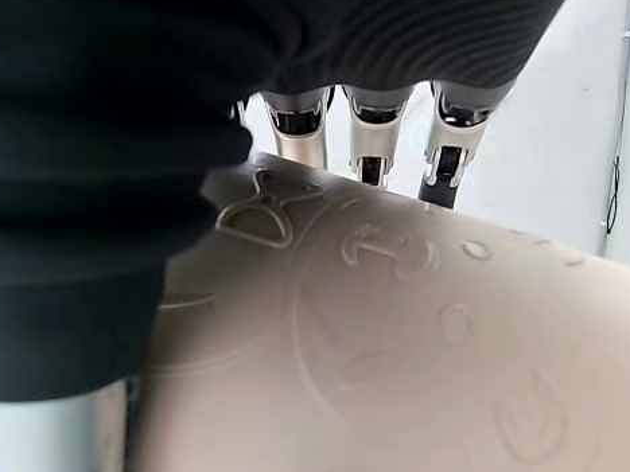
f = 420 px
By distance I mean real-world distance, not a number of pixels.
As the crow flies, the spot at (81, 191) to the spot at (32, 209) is 0.5 cm.
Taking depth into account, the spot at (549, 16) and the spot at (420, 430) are 7.8 cm apart.
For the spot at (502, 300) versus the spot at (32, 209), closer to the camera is the spot at (32, 209).
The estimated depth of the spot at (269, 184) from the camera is 10.9 cm.
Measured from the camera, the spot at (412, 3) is 7.2 cm away.
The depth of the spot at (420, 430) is 7.3 cm.
